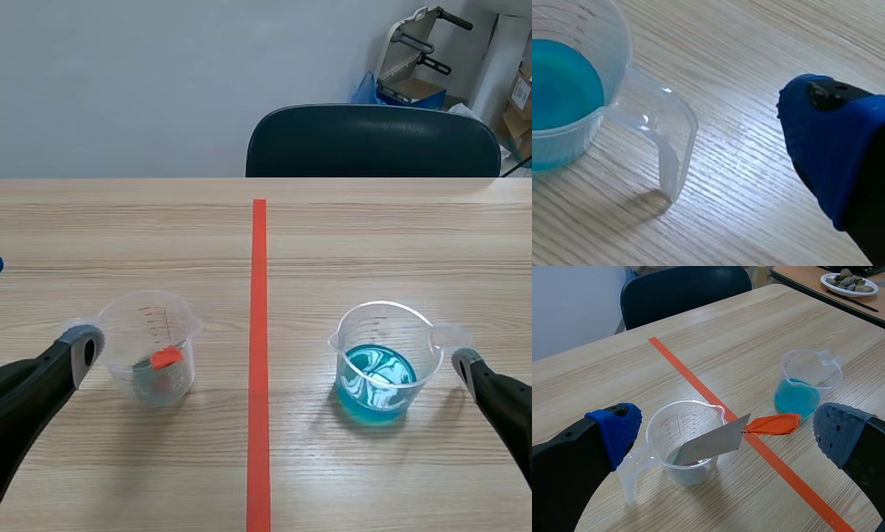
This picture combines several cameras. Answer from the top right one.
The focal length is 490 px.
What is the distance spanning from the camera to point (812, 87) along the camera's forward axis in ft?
0.338

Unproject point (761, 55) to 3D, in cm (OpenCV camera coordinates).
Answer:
(3.8, -5.7, 35.6)

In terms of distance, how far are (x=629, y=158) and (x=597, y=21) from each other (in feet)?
0.308

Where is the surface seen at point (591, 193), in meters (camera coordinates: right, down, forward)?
(-0.068, 0.035, 0.282)

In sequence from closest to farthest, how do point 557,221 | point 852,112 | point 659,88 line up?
point 852,112 → point 557,221 → point 659,88

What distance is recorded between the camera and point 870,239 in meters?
0.096

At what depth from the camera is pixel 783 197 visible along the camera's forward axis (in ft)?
1.045

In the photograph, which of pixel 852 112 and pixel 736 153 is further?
pixel 736 153

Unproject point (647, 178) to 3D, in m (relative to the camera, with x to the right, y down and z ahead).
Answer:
(-0.037, 0.027, 0.295)

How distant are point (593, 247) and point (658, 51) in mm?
138

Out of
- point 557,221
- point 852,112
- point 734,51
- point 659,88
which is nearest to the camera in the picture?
point 852,112

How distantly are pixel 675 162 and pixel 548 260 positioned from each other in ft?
0.298

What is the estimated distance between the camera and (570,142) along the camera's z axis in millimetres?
235

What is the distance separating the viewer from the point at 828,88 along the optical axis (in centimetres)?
10.1

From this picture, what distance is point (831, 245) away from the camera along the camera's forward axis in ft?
1.039

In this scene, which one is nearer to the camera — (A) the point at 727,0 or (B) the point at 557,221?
(B) the point at 557,221

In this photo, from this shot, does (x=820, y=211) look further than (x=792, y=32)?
No

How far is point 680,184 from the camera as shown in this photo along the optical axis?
11.51 inches

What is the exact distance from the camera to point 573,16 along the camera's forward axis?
0.235m

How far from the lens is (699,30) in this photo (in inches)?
13.72

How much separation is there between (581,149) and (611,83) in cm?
4.8
